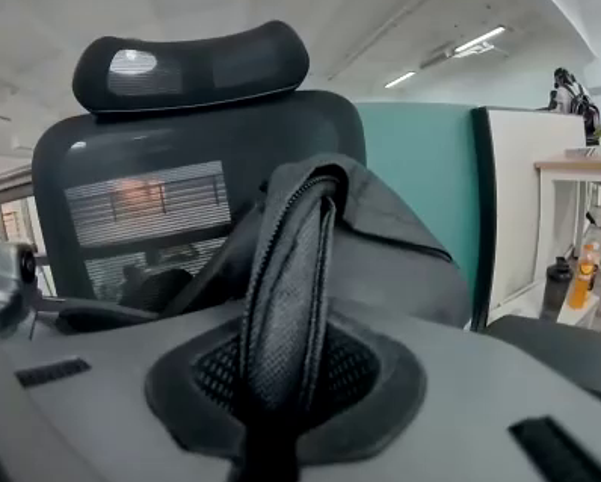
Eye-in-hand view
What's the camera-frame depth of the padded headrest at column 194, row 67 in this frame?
26.2 cm
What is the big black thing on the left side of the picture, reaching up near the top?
A mesh-backed office chair
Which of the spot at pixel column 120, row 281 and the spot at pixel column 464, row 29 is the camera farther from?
the spot at pixel column 464, row 29
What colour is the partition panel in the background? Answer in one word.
Teal
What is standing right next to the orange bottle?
A dark bottle is standing next to the orange bottle.
